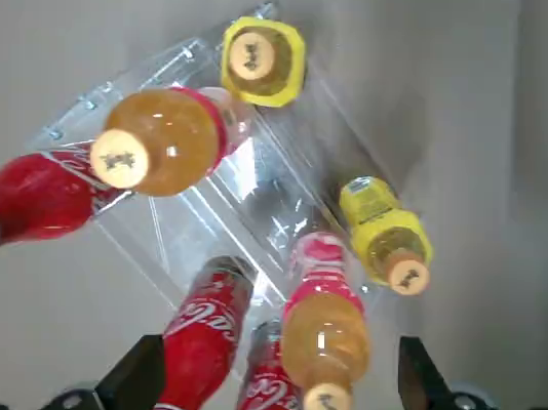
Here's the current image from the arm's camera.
Is it untrue that the cola bottle located at 202,335 is not right of the glossy red bottle located at 42,197?
Yes.

From the camera's view, to catch the cola bottle located at 202,335 before it topples sideways into the glossy red bottle located at 42,197, put the support on its right or left side?
Left.

